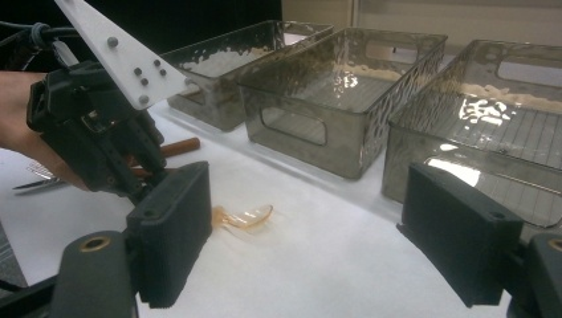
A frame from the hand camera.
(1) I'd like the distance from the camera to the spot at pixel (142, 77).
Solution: 19.1 centimeters
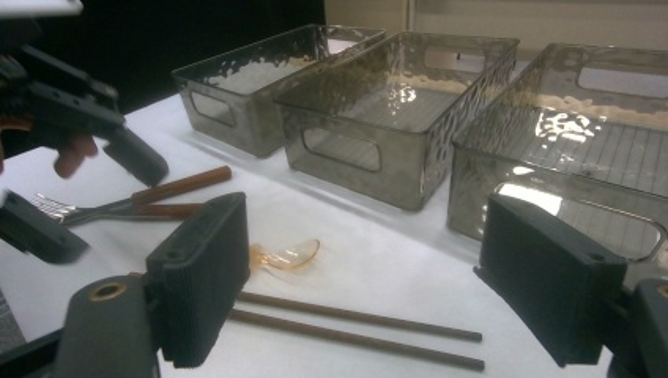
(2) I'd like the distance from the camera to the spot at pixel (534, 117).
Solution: 39.6 centimeters
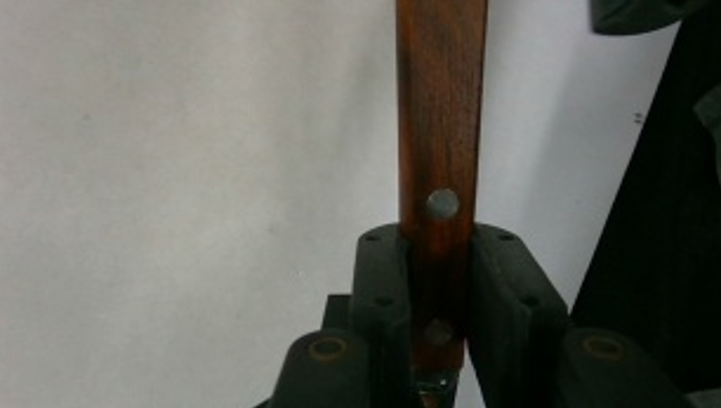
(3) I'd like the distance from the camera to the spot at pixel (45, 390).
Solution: 14.5 centimeters
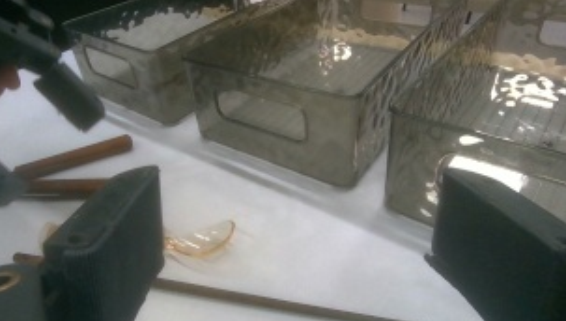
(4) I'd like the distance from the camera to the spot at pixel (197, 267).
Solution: 24.6 centimeters
